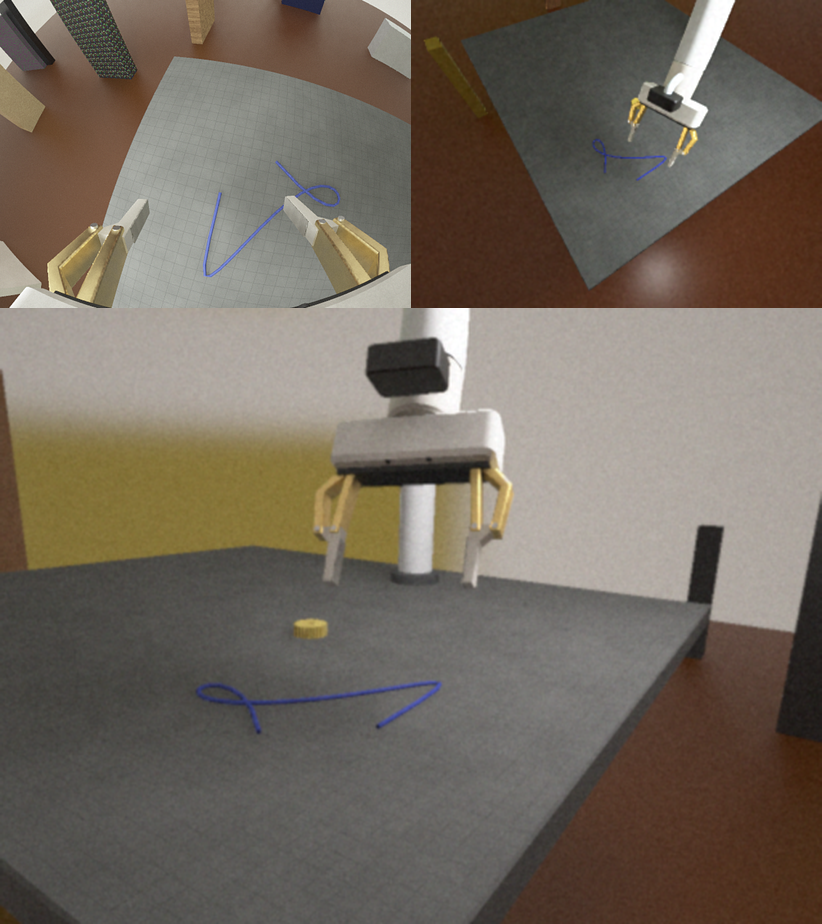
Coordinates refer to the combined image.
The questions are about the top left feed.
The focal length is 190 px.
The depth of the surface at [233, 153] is 27cm.
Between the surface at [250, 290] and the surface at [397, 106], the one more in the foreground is the surface at [250, 290].
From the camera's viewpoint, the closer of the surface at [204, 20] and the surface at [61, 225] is the surface at [61, 225].
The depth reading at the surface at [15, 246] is 97cm.
